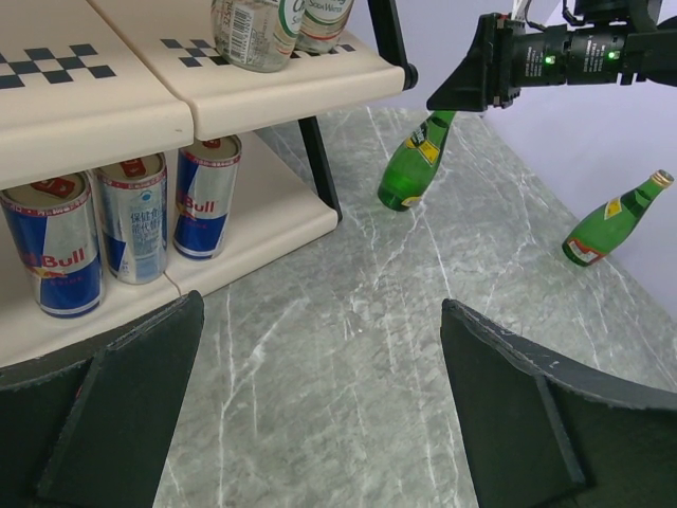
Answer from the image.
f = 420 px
(1) How far do the fingertips need to slide left or right to match up with the blue-silver can @ [130, 185]? Give it in inches.
Solution: 5.8 to the left
(2) If we only count the gripper's forward direction, how far is the blue-silver can @ [130, 185] from the fingertips? Give it in inches.
Solution: 5.9
